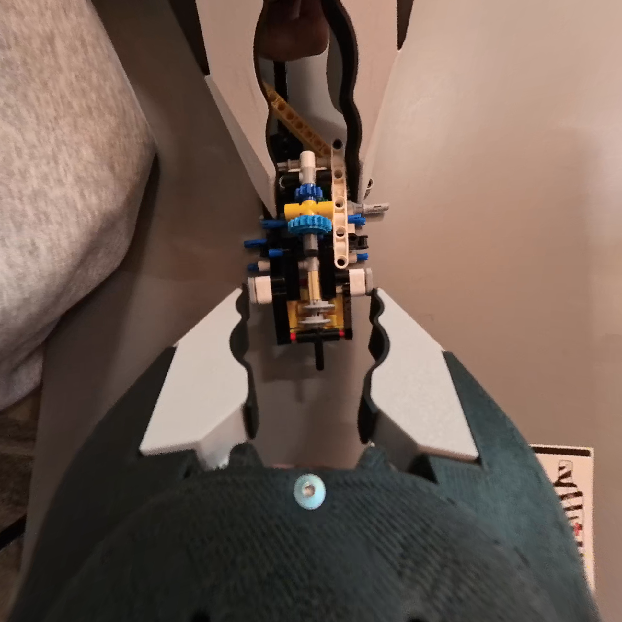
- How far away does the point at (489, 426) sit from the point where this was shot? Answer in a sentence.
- The z-distance from the camera to the point at (489, 426) is 66mm.
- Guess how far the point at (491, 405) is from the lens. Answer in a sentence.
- The camera depth at the point at (491, 405) is 71mm.
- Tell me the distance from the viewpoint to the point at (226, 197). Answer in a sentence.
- The camera sees the point at (226, 197) at a depth of 185mm.
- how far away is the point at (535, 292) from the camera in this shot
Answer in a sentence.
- The estimated depth of the point at (535, 292) from the camera is 178mm.
